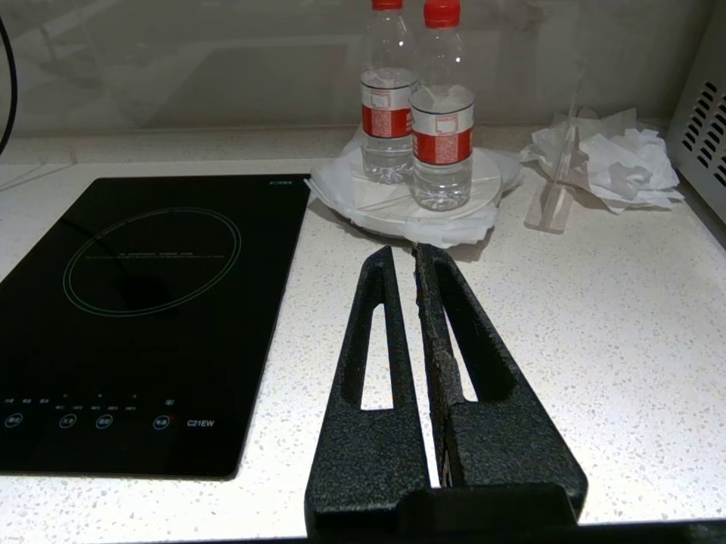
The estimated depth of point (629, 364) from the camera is 0.395 meters.
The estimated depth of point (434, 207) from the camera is 0.527 meters.
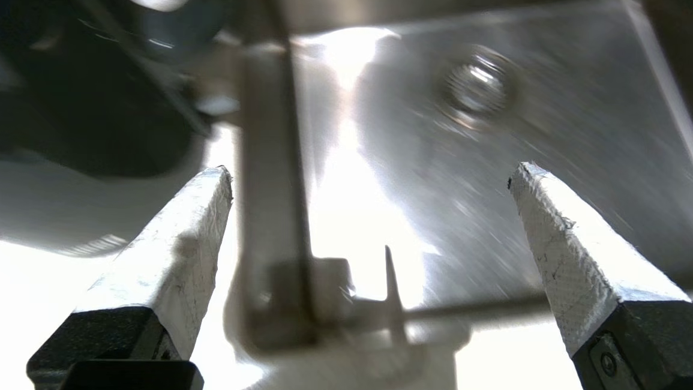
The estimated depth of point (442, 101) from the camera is 0.486 meters.
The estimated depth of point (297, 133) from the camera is 0.467 meters.
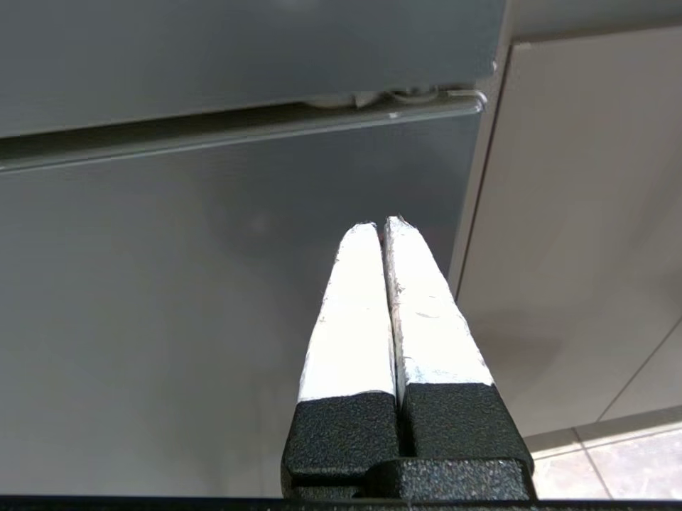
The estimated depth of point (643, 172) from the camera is 0.381 meters.
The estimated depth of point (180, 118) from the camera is 0.188 meters.
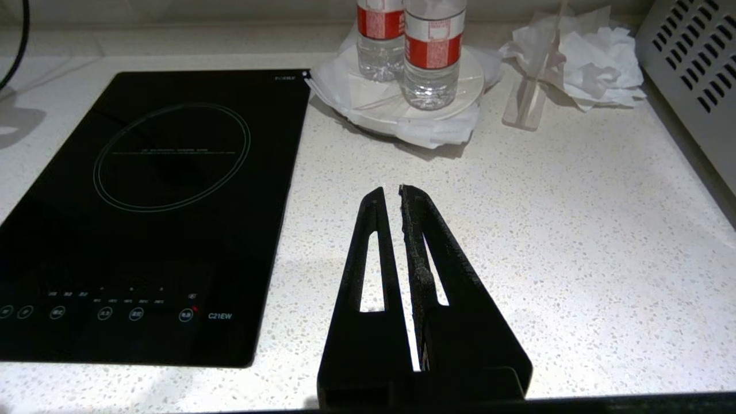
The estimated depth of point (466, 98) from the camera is 0.446 meters.
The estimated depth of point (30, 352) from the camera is 0.313 meters.
